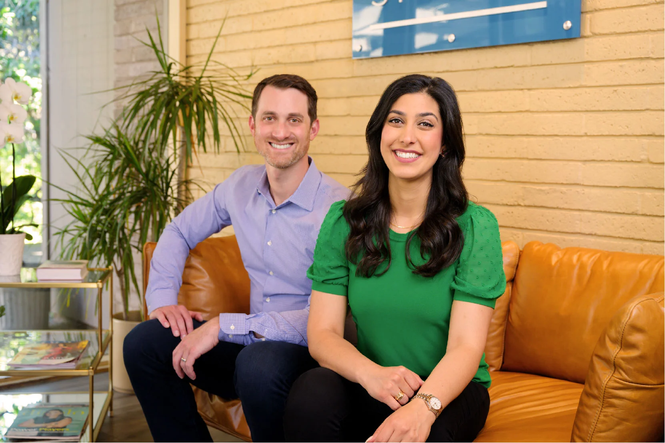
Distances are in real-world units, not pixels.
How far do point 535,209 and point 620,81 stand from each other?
0.57 metres

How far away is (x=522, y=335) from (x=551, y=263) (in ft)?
0.87

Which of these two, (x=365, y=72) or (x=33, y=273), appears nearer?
(x=33, y=273)

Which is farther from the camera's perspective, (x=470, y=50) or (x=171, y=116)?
(x=171, y=116)

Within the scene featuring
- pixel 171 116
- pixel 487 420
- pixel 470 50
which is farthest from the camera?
pixel 171 116

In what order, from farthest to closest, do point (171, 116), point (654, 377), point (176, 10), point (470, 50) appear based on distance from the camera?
point (176, 10) > point (171, 116) > point (470, 50) > point (654, 377)

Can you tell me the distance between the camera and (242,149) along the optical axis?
3.47 m

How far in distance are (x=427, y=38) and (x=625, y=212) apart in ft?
3.61

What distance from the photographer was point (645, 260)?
191 cm

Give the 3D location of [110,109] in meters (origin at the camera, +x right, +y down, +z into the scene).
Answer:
(-1.32, -0.66, 3.52)

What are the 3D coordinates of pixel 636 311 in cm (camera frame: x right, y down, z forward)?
(61, 18, 120)

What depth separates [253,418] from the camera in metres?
1.62

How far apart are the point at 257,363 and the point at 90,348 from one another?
1.21 meters

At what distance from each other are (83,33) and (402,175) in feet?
8.58

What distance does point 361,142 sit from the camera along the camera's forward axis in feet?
9.63

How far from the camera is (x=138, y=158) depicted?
115 inches

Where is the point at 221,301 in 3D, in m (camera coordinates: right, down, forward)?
(-0.42, 0.30, 2.24)

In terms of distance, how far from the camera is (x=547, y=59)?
2314 mm

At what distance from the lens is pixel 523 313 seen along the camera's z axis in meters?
2.05

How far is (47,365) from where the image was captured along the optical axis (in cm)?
220

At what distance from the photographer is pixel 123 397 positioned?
2.94 m

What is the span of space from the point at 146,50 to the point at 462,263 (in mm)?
2787

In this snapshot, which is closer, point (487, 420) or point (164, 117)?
point (487, 420)
